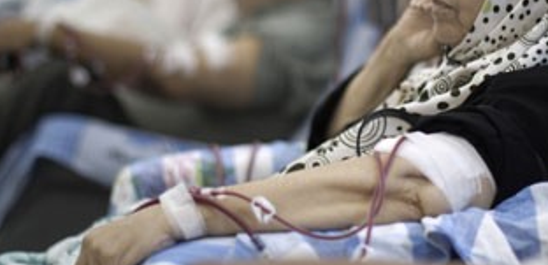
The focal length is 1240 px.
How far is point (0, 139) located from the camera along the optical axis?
315 cm

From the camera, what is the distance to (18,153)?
3.09m

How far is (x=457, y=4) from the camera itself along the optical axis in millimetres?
1827

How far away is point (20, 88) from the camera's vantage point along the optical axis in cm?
322

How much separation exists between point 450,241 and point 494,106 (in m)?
0.25

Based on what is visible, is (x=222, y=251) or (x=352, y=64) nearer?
(x=222, y=251)

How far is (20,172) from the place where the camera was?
2.98 m

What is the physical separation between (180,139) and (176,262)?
1.86 m

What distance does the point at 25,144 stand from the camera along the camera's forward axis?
311 centimetres

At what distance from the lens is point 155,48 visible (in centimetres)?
350

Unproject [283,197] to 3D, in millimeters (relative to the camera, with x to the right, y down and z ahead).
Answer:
(12, 83, 1584)

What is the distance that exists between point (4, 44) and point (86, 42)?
331 mm

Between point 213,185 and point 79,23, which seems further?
point 79,23

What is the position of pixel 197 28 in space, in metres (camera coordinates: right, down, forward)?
(-0.27, -0.36, 4.34)

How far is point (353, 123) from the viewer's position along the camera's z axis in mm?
1914

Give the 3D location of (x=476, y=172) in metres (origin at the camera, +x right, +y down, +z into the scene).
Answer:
(0.26, 0.05, 1.58)

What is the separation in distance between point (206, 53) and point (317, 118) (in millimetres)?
1230

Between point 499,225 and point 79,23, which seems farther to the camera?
point 79,23

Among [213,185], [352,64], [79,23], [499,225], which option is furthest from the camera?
[79,23]

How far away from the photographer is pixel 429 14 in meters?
2.00

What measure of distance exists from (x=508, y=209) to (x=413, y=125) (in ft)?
0.91

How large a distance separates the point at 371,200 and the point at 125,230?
31 cm

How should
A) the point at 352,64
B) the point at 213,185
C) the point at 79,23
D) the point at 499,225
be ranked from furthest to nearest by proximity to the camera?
the point at 79,23 → the point at 352,64 → the point at 213,185 → the point at 499,225
